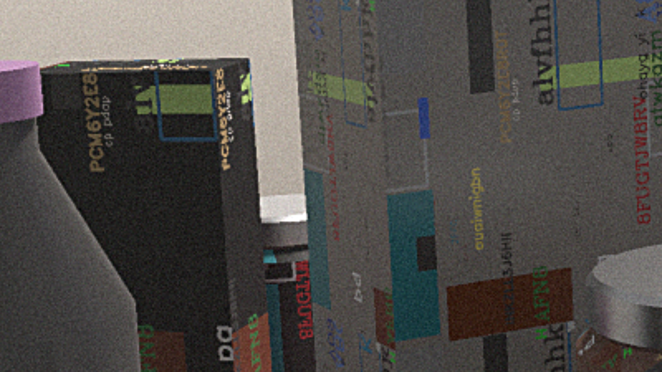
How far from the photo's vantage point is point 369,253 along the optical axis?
0.596 meters

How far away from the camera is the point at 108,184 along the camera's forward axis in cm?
83.2

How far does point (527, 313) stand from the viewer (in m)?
0.603

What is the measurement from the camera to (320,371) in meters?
0.646

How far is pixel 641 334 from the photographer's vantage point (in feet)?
1.637

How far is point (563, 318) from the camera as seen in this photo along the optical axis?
0.608 metres

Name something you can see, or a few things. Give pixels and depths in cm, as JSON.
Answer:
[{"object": "box", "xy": [174, 237], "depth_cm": 82.5}, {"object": "bottle", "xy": [42, 359], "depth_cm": 49.2}]

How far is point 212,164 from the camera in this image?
31.97 inches
